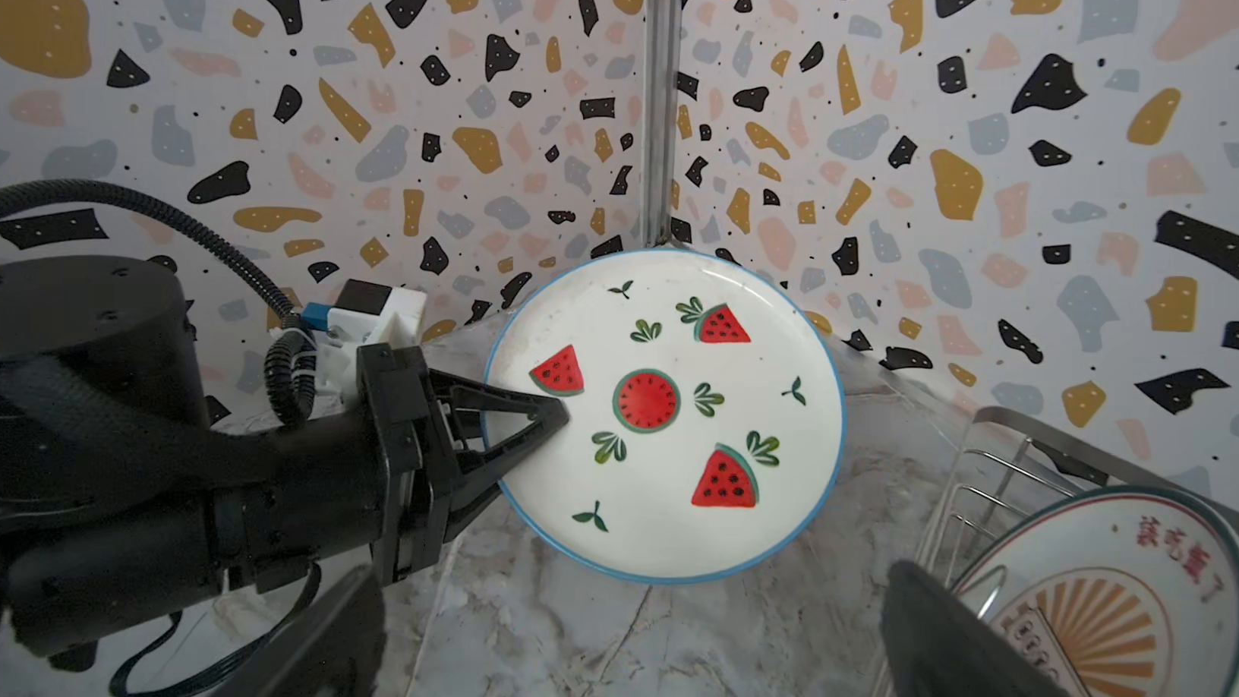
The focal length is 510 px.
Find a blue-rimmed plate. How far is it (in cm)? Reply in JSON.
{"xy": [689, 465], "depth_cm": 27.7}
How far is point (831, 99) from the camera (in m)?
0.514
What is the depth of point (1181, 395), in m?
0.379
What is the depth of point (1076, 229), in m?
0.397
